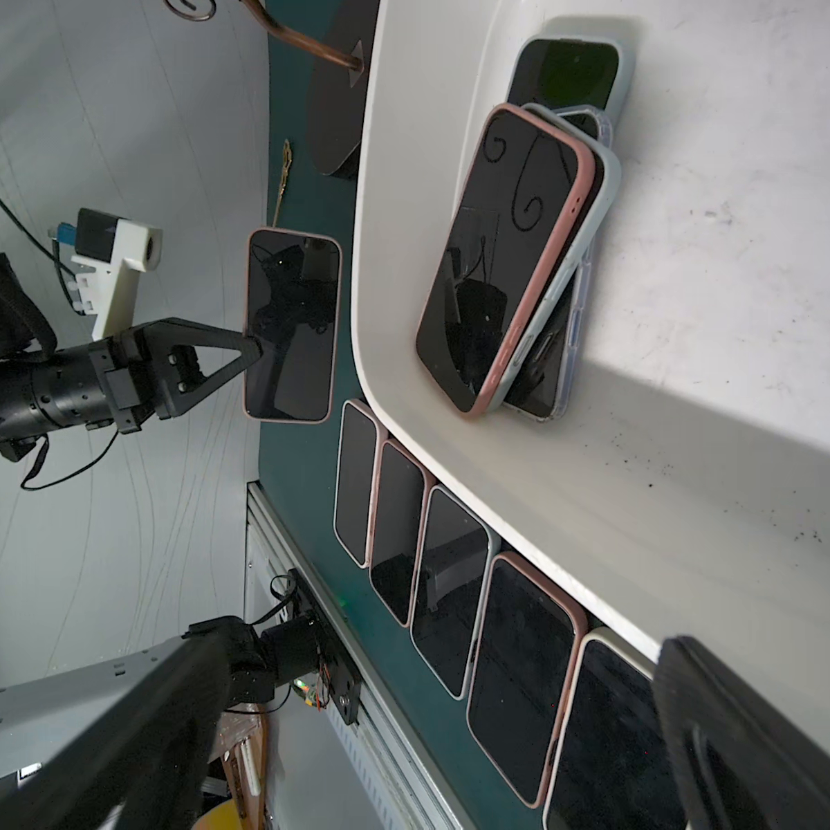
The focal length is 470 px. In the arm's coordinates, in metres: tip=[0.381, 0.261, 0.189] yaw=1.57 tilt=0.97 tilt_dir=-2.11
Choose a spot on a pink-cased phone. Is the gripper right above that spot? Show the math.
Pink-cased phone: pixel (537, 799)
Where the gripper would land: (743, 527)
Offset right in the picture ≈ -0.115 m
Offset up in the picture ≈ -0.193 m
Picture right, in the arm's axes = (cos(yaw), sin(yaw)) = (cos(1.57), sin(1.57)) = (0.001, 1.000)
Picture up, in the arm's axes = (-sin(yaw), cos(yaw)) = (-1.000, 0.001)
Move = offset right × picture right + offset up × picture up = -0.115 × (0.001, 1.000) + (-0.193) × (-1.000, 0.001) = (0.193, -0.115) m
Goal = tip + move = (0.381, 0.261) + (0.193, -0.115) = (0.574, 0.146) m
Length of the move = √(0.193² + (-0.115)²) = 0.225 m
Lined up (within 0.02 m)? 0.225 ≥ 0.02, so no
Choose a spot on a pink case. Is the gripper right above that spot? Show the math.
Pink case: pixel (570, 140)
Where the gripper would land: (743, 527)
Offset right in the picture ≈ -0.058 m
Offset up in the picture ≈ 0.161 m
Picture right, in the arm's axes = (cos(yaw), sin(yaw)) = (cos(1.57), sin(1.57)) = (0.001, 1.000)
Picture up, in the arm's axes = (-sin(yaw), cos(yaw)) = (-1.000, 0.001)
Move = offset right × picture right + offset up × picture up = -0.058 × (0.001, 1.000) + 0.161 × (-1.000, 0.001) = (-0.161, -0.058) m
Goal = tip + move = (0.381, 0.261) + (-0.161, -0.058) = (0.220, 0.203) m
Length of the move = √((-0.161)² + (-0.058)²) = 0.171 m
Lined up (within 0.02 m)? 0.171 ≥ 0.02, so no
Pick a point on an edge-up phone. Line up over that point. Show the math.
Edge-up phone: pixel (362, 436)
Where the gripper would land: (743, 527)
Offset right in the picture ≈ -0.323 m
Offset up in the picture ≈ 0.013 m
Picture right, in the arm's axes = (cos(yaw), sin(yaw)) = (cos(1.57), sin(1.57)) = (0.001, 1.000)
Picture up, in the arm's axes = (-sin(yaw), cos(yaw)) = (-1.000, 0.001)
Move = offset right × picture right + offset up × picture up = -0.323 × (0.001, 1.000) + 0.013 × (-1.000, 0.001) = (-0.013, -0.323) m
Goal = tip + move = (0.381, 0.261) + (-0.013, -0.323) = (0.368, -0.062) m
Length of the move = √((-0.013)² + (-0.323)²) = 0.323 m
Lined up to begin with (within 0.02 m)? 0.323 ≥ 0.02, so no
